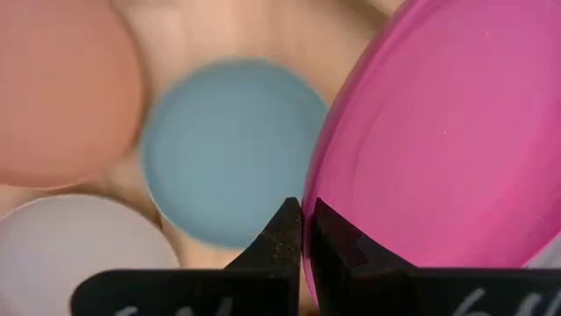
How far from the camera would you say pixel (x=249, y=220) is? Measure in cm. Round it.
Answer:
It's roughly 30cm from the lens.
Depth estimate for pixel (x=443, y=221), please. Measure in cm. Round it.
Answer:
Roughly 15cm from the viewpoint.
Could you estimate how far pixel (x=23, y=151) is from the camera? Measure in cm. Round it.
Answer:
25cm or so.
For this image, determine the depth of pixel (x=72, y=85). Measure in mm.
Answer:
Pixel (x=72, y=85) sits about 246mm away.
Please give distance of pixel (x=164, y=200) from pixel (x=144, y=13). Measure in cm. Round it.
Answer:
About 17cm.
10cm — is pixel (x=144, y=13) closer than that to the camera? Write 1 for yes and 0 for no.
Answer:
0
